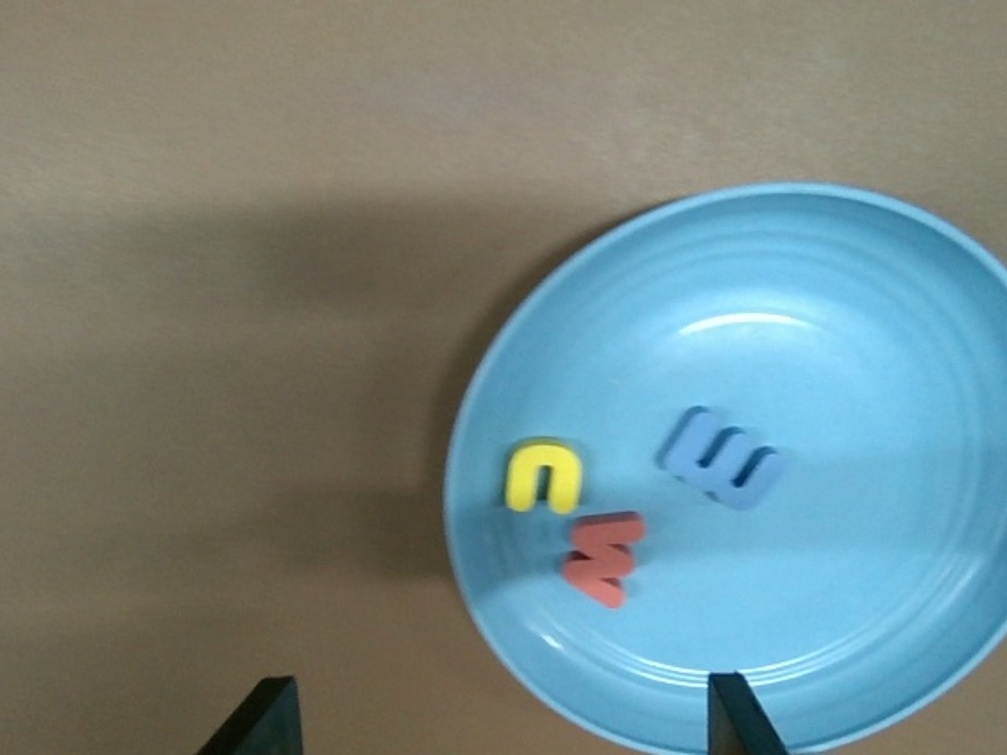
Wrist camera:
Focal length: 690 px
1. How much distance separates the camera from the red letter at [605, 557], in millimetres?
240mm.
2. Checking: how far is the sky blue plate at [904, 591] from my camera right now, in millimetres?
I'd say 245mm.
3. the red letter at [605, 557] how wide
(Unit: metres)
Maybe 0.023m.
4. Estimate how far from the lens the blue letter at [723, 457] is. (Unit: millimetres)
About 227mm.
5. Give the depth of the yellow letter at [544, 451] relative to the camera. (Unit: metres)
Depth: 0.226m.
